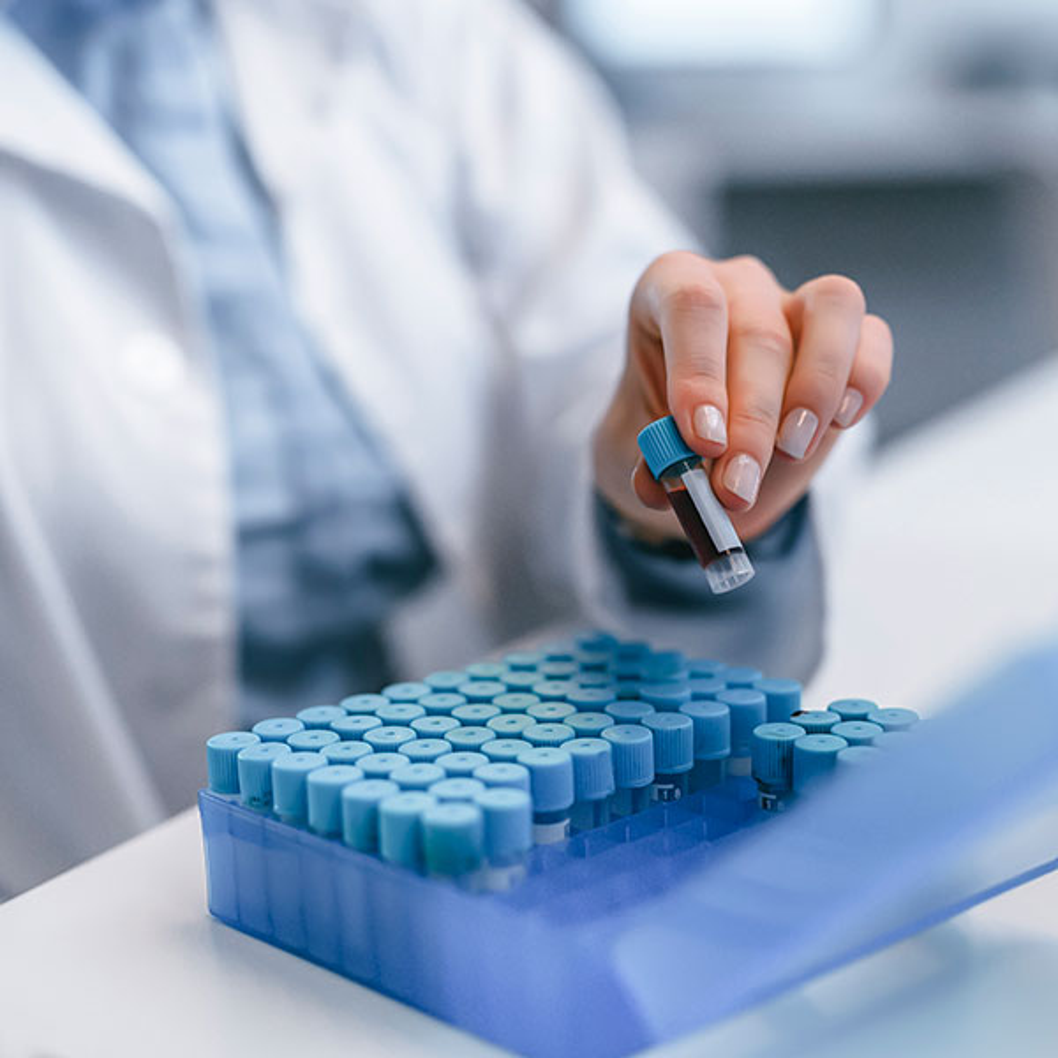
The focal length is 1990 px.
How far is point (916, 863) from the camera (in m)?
0.39
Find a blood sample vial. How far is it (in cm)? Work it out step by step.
Position in the image: (695, 505)
Endpoints: (653, 422), (737, 586)
Size in pixels = sqrt((737 - 653)^2 + (586 - 422)^2) = 184 px
Real size: about 4.5 cm
Distance from the camera = focal length * real size / size in pixels = 1990 * 4.5 / 184 = 48.7 cm
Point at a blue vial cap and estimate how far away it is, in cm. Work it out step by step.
Position in the image: (364, 812)
Endpoints: (355, 847), (372, 780)
Size in pixels = sqrt((372 - 355)^2 + (847 - 780)^2) = 69 px
Real size: about 1.5 cm
Distance from the camera = focal length * real size / size in pixels = 1990 * 1.5 / 69 = 43.3 cm
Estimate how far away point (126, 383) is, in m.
0.67
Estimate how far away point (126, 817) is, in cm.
64.3
